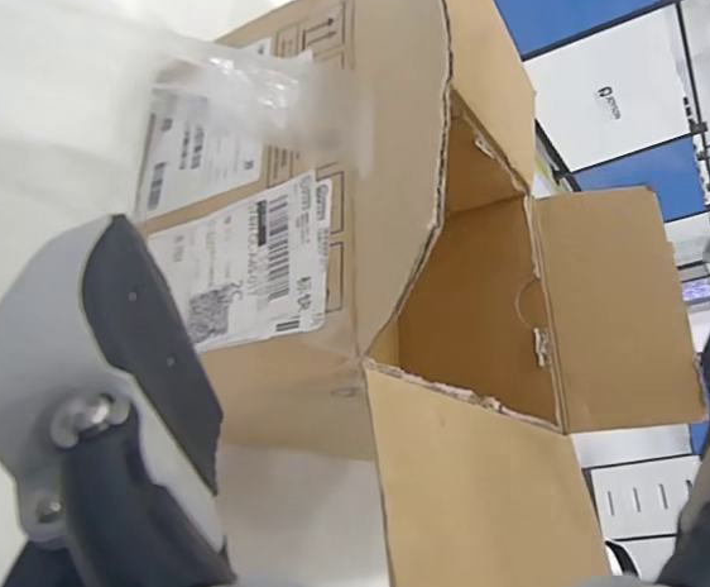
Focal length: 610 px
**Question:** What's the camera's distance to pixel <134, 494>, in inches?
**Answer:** Estimated at 3.3 inches.

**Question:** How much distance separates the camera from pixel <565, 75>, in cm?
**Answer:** 318.0 centimeters, roughly.

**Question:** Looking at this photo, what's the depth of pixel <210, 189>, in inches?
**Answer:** Around 13.6 inches.

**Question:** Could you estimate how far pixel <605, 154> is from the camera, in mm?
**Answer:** It's 3801 millimeters away.

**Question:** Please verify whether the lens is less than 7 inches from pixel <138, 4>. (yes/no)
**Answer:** no

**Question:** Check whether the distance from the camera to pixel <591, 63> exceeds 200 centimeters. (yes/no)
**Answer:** yes

